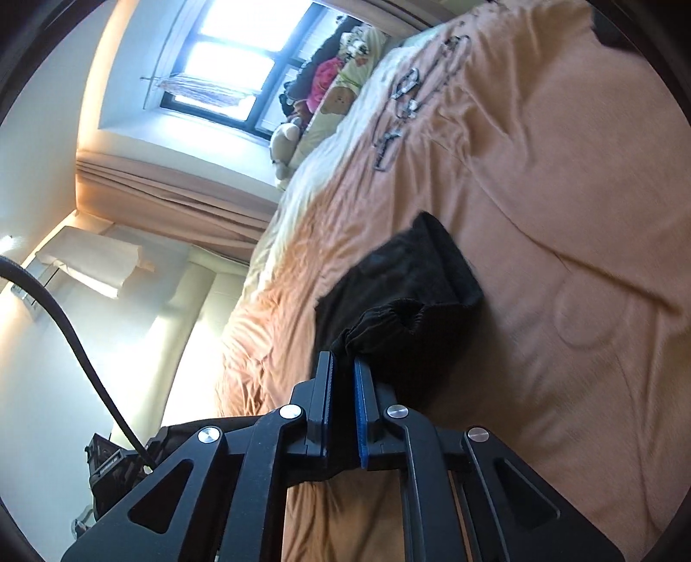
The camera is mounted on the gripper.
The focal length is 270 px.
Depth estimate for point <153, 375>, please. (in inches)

40 in

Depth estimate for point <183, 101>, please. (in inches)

55 in

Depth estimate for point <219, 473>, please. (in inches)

2 in

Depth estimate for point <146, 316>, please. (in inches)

48 in

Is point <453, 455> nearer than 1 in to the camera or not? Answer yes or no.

no

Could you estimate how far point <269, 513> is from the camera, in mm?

41 mm

